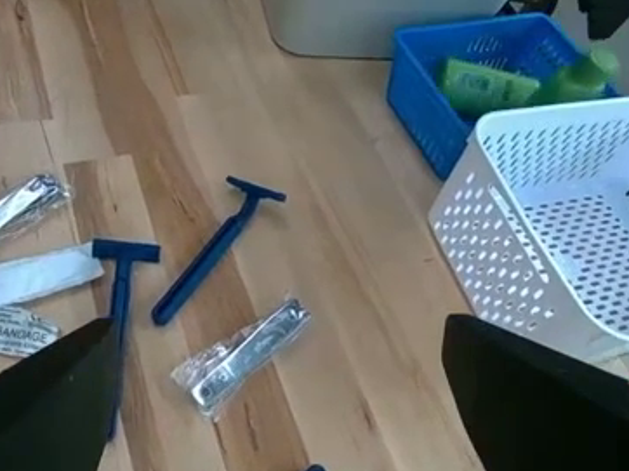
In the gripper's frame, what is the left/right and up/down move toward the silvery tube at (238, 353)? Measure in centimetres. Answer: Left: 1.2 centimetres and down: 11.1 centimetres.
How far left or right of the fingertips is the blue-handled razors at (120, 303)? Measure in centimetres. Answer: Left: 7.7 centimetres.
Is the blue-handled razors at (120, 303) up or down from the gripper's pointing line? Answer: Down.
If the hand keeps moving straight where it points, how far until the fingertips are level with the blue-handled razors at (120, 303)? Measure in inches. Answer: Approximately 7.3 inches.
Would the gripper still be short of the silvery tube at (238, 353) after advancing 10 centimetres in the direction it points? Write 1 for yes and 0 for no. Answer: 1
